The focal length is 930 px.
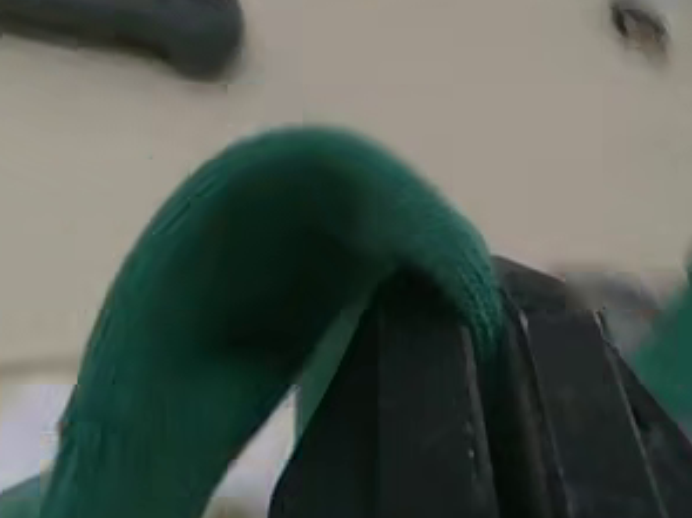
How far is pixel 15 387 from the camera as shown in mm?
310

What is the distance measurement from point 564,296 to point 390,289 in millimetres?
15

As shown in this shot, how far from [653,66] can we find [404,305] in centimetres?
66.7

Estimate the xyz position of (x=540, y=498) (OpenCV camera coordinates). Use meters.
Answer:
(0.013, 0.016, 0.062)

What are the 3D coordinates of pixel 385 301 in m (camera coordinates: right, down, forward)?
(0.003, 0.003, 0.074)

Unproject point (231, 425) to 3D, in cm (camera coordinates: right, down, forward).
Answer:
(-1.2, 1.8, 10.2)

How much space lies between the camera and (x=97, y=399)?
89 mm

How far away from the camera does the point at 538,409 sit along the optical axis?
6.7 cm

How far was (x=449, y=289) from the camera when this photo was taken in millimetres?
75

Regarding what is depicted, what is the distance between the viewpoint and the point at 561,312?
74mm

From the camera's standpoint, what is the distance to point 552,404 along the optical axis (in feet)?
0.22

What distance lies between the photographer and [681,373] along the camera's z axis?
1.152 ft

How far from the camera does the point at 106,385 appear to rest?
0.289 feet

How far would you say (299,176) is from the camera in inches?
3.13
